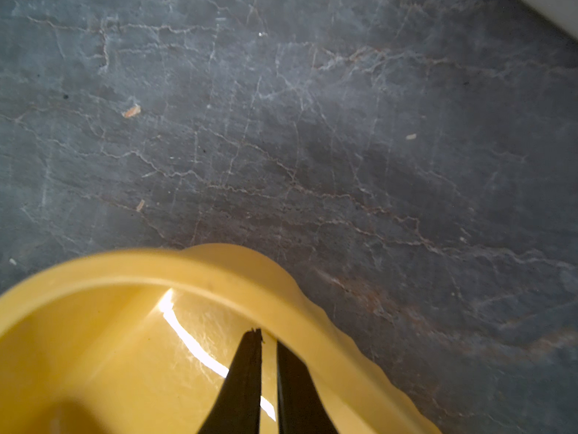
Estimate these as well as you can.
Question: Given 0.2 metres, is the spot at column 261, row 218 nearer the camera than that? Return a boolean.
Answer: true

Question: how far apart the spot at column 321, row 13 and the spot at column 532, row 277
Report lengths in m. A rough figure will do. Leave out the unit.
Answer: 0.13

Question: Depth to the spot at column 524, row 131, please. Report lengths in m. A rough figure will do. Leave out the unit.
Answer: 0.11

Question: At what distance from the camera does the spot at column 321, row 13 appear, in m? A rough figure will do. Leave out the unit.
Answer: 0.10

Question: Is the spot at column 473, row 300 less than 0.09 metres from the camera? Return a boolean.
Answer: false

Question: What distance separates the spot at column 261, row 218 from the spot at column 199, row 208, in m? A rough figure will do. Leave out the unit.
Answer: 0.03

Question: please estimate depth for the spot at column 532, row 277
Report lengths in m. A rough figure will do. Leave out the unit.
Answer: 0.11

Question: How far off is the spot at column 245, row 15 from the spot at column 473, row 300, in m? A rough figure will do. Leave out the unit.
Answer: 0.15

